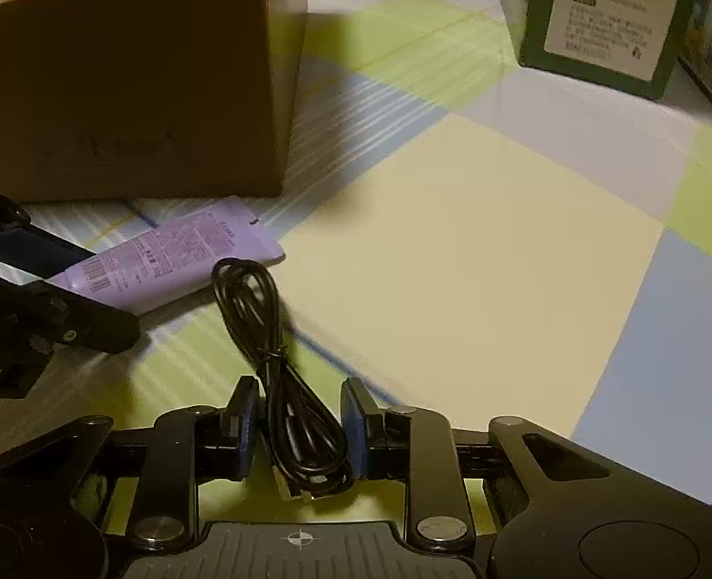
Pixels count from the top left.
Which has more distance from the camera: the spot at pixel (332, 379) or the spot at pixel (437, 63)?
Of the spot at pixel (437, 63) and the spot at pixel (332, 379), the one farther from the camera is the spot at pixel (437, 63).

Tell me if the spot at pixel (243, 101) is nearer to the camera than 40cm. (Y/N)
Y.

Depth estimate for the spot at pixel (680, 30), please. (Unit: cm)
The camera sees the spot at pixel (680, 30) at a depth of 25.8cm.

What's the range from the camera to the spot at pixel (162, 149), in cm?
The spot at pixel (162, 149) lies at roughly 19.9cm from the camera.

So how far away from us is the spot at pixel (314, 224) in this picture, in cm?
In this image, the depth of the spot at pixel (314, 224) is roughly 21.9cm.

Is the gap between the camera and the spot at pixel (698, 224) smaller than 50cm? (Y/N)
Y.

